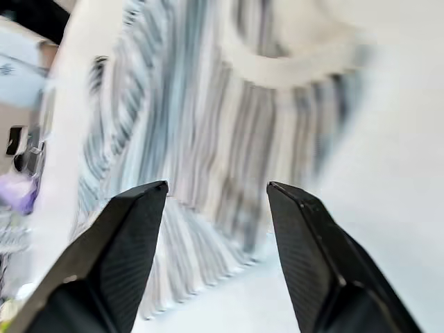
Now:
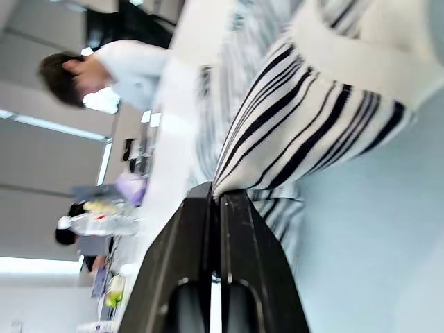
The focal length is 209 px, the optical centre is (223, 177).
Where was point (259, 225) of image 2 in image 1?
on the gripper
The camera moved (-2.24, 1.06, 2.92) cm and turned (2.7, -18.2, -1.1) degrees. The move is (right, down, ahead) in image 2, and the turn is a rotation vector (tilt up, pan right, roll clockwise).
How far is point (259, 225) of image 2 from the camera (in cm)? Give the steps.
In image 1: it moves with the camera, so can't triangulate
Depth by eye ≈ 6.5 cm
